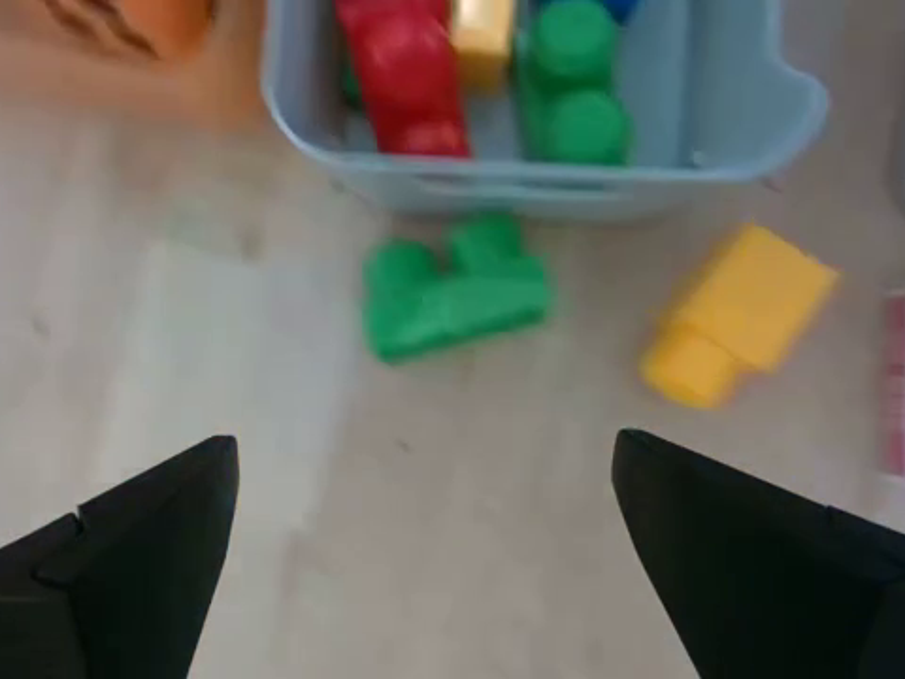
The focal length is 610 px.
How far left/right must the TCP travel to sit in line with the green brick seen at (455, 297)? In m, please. Right: 0.019 meters.
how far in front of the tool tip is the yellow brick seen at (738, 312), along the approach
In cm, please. Roughly 8.6 centimeters.
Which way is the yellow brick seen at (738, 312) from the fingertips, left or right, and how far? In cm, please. Right: 10.5 centimeters.
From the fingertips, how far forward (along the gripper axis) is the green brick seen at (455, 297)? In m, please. Roughly 0.099 meters.
